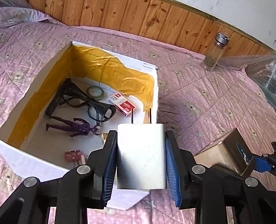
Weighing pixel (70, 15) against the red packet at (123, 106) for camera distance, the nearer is the red packet at (123, 106).
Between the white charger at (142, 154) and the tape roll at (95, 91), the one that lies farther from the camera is the tape roll.
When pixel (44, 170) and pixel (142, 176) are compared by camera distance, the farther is pixel (44, 170).
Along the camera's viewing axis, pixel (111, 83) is 478 mm out.
